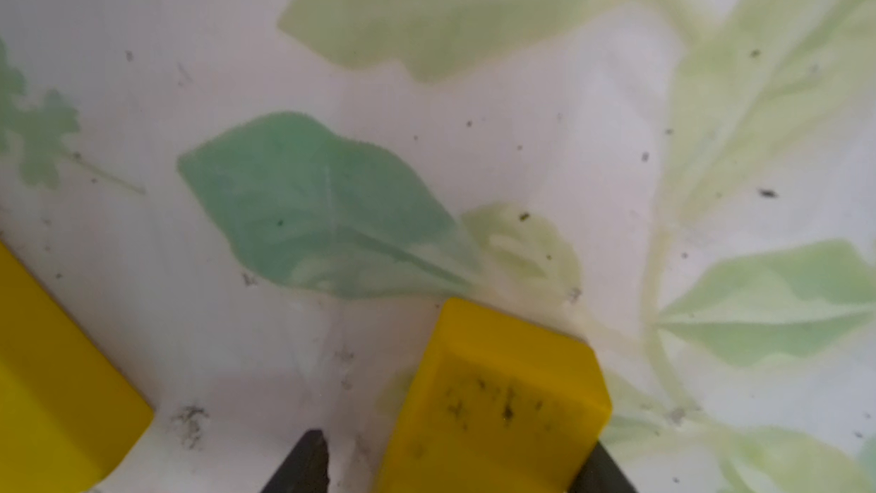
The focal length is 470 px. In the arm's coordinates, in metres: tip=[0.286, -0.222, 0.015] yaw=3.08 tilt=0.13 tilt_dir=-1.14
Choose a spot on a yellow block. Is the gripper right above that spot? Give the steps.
Yellow block: pixel (479, 483)
Going straight down, the gripper lands at: (452, 457)
Error right in the picture ≈ 0.006 m
Error up in the picture ≈ 0.007 m (measured parallel to the ground, though from here the point appears below the landing spot)
Picture right, in the arm's axes = (cos(yaw), sin(yaw)) = (cos(3.08), sin(3.08)) = (-0.998, 0.062)
Picture up, in the arm's axes = (-sin(yaw), cos(yaw)) = (-0.062, -0.998)
Move = error right × picture right + error up × picture up = 0.006 × (-0.998, 0.062) + 0.007 × (-0.062, -0.998) = (-0.006, -0.007) m
New position = tip + move = (0.286, -0.222) + (-0.006, -0.007) = (0.280, -0.229) m
Distance to move = √((-0.006)² + (-0.007)²) = 0.009 m
Lined up (within 0.02 m)? 0.009 < 0.02, so yes
